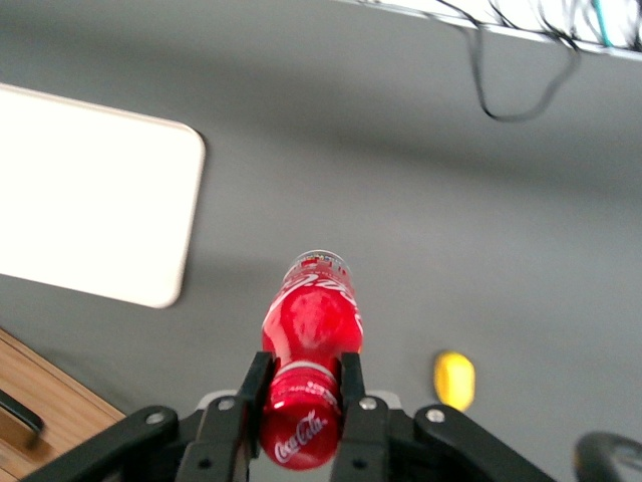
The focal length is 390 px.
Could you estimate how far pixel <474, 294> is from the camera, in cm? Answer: roughly 57.1 centimetres
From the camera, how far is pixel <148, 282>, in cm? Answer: roughly 56.8 centimetres
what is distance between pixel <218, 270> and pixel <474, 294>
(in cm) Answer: roughly 38.1 centimetres
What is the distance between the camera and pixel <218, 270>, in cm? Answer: roughly 56.8 centimetres
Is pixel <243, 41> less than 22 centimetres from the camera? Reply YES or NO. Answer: NO
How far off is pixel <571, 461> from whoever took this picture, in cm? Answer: roughly 59.8 centimetres
